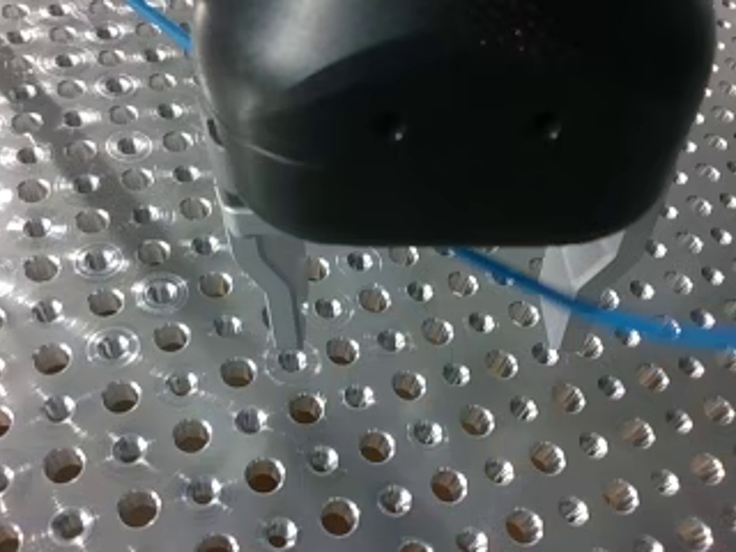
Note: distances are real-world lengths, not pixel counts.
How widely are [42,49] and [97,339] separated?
0.117m

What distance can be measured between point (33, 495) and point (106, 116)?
0.403 ft

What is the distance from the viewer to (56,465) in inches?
6.39

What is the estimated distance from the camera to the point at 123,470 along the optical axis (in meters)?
0.161

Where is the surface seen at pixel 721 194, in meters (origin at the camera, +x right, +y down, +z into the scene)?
(0.128, -0.030, 0.254)

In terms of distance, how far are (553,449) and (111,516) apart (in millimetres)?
109

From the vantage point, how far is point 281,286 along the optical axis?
15.0 cm

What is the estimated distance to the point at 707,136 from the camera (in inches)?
10.81

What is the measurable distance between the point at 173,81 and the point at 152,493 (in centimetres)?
14.4

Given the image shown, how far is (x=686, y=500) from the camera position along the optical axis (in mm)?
180

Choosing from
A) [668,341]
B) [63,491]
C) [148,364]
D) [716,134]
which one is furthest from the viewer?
[716,134]

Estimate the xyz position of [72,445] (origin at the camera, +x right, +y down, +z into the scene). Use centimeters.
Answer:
(-6.8, 3.9, 16.2)

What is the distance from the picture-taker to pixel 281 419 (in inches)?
6.86

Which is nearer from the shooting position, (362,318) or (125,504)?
(125,504)

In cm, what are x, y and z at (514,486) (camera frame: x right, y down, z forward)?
(3.7, 5.3, 17.4)

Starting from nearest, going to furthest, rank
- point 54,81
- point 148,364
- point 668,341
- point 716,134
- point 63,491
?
point 63,491
point 148,364
point 668,341
point 54,81
point 716,134

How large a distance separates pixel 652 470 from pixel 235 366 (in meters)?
0.113

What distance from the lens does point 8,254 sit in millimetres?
190

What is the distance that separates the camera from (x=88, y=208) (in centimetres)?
20.3

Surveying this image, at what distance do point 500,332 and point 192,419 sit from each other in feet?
0.292

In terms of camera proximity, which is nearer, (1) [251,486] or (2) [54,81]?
(1) [251,486]

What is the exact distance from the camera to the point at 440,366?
19.1 cm
